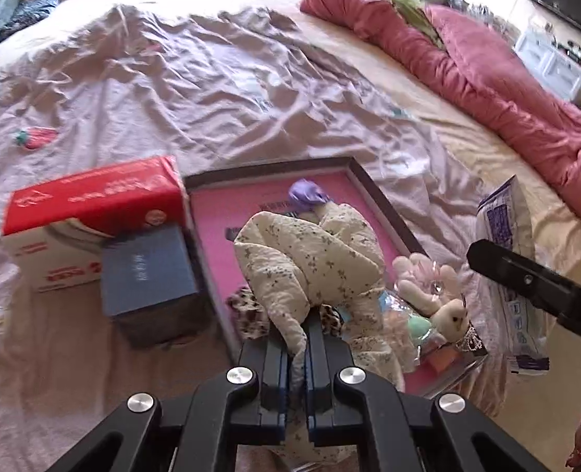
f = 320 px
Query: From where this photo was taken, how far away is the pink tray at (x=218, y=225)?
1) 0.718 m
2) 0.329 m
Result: 2)
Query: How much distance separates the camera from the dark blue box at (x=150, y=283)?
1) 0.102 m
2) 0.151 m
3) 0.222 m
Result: 3)
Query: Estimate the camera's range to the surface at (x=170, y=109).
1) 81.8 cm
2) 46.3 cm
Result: 2)
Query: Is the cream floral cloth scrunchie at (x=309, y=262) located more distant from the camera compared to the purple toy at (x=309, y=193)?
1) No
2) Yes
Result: 1)
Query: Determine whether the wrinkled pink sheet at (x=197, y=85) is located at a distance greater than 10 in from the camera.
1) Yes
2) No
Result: 1)
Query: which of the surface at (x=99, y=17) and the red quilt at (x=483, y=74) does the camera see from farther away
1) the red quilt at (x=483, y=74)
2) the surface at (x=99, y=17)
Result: 1)
